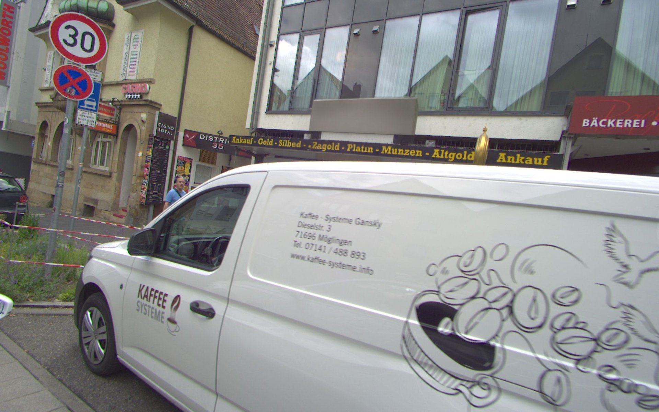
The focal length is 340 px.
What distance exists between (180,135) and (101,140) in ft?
11.7

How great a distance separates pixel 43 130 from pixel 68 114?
13.2ft

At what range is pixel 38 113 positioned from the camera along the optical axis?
1826 centimetres

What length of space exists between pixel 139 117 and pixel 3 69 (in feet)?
38.5

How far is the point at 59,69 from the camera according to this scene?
4178 mm

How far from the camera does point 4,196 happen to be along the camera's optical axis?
7826mm

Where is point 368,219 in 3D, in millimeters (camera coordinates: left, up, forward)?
(-144, -17, 1301)

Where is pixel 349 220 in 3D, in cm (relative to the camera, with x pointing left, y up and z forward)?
(-8, -2, 139)

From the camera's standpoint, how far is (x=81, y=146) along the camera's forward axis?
13.5 m

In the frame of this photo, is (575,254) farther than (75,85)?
No

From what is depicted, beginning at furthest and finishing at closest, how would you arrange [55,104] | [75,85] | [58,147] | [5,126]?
[5,126] → [58,147] → [55,104] → [75,85]

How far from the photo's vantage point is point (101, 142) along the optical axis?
43.9ft

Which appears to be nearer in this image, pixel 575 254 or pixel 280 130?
pixel 575 254

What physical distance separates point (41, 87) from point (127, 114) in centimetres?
1096

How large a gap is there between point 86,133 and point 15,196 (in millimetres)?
6399

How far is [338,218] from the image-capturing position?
1.44 meters

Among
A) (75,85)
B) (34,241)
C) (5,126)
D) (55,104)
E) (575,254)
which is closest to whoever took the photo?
(575,254)

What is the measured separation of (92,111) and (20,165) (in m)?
19.6

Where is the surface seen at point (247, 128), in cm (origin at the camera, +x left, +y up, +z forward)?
(301, 301, 1225)

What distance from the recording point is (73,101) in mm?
4294

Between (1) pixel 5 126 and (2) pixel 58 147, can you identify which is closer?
(2) pixel 58 147

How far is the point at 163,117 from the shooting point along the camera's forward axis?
1142 cm

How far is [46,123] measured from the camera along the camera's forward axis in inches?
606
